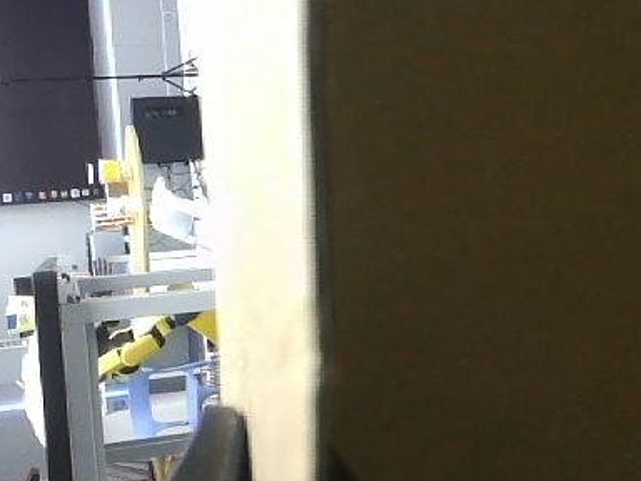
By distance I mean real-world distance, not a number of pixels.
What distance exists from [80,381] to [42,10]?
341.7 cm

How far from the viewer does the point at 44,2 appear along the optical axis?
14.112 feet

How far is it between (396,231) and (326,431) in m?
0.022

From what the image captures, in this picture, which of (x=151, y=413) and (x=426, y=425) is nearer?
(x=426, y=425)

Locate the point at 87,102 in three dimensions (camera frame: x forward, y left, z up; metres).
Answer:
(4.383, 1.257, 0.746)

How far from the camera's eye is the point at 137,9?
4.482 m

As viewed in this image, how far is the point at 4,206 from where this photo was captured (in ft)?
14.245

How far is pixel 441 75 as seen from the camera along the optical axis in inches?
3.16

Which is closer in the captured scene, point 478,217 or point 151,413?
point 478,217

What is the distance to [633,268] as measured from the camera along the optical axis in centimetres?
8.4

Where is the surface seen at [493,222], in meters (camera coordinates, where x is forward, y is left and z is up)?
(0.082, -0.017, 0.002)

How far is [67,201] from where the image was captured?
442.3 centimetres

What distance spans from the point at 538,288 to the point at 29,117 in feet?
14.894

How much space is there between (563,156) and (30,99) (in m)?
4.552

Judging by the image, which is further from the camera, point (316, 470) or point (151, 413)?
point (151, 413)

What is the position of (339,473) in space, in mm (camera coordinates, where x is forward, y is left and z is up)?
(86, -2, -24)

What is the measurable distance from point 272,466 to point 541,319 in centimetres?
3.7

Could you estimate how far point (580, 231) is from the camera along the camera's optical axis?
0.083 metres

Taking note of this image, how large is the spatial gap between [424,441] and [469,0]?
44 mm

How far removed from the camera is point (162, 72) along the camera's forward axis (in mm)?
4534

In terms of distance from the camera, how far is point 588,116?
0.081 meters
